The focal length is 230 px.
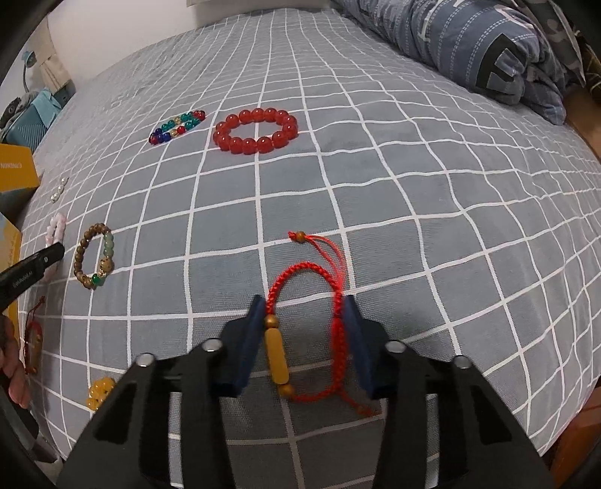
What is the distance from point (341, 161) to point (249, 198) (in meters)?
0.074

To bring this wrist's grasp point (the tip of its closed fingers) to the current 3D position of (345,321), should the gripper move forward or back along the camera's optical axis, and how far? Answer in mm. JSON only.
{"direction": "back", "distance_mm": 24}

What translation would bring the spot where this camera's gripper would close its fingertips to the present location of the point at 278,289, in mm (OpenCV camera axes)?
(-17, -12, -6)

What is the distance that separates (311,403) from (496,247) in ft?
0.507

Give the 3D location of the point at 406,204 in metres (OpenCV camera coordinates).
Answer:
(0.068, -0.027, 0.145)

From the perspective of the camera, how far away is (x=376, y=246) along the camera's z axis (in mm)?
133

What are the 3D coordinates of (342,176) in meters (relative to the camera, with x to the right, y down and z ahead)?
(0.025, -0.049, 0.160)

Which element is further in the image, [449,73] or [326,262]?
[449,73]

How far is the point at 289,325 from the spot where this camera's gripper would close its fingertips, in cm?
1.9

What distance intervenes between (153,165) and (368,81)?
28.0 cm

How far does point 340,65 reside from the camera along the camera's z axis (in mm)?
298

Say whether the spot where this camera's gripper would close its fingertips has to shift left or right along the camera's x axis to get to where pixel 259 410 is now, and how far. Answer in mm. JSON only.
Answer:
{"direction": "left", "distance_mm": 24}

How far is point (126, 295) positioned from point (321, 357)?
0.135 metres

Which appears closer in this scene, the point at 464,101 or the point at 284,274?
the point at 284,274

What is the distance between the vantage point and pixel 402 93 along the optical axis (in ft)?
0.719

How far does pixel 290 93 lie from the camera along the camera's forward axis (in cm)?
23.3

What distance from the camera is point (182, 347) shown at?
0.108m

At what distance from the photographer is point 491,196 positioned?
0.144m

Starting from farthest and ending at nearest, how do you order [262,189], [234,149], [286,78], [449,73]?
[449,73], [286,78], [234,149], [262,189]

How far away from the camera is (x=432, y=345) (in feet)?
0.337

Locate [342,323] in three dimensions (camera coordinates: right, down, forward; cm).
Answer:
(1.8, 3.9, 11.1)

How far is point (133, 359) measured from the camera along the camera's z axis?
0.333 feet

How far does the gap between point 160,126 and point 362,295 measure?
12.04 inches

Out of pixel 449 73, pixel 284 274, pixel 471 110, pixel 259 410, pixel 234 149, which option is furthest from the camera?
pixel 449 73

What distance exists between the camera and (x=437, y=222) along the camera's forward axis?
13.8 cm

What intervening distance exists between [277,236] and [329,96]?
186 millimetres

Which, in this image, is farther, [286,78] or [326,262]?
[286,78]
